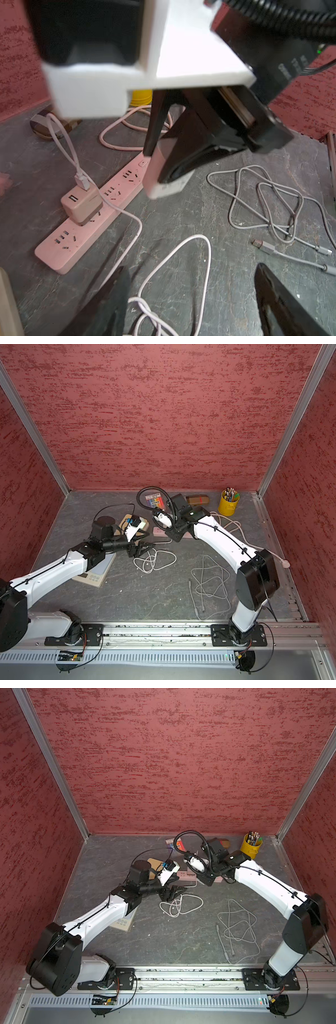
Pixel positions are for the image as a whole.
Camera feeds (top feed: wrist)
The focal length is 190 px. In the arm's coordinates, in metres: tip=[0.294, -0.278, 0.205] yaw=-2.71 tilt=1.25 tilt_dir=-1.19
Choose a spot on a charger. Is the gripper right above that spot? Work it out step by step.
Charger: at (81, 203)
Spot straight below the gripper: (165, 325)
Offset right in the picture ≈ -0.121 m
Offset up in the picture ≈ 0.105 m
Picture right, in the arm's axes = (cos(yaw), sin(yaw)) = (cos(-2.71), sin(-2.71)) = (-0.908, -0.418)
Picture up, in the arm's axes = (-sin(yaw), cos(yaw)) = (0.418, -0.908)
Move = offset right × picture right + offset up × picture up = -0.121 × (-0.908, -0.418) + 0.105 × (0.418, -0.908) = (0.154, -0.045) m
New position = tip + move = (0.294, -0.278) + (0.154, -0.045) = (0.448, -0.323) m
Length of the move = √(0.154² + (-0.045)²) = 0.160 m
Lined up (within 0.02 m)? 0.160 ≥ 0.02, so no
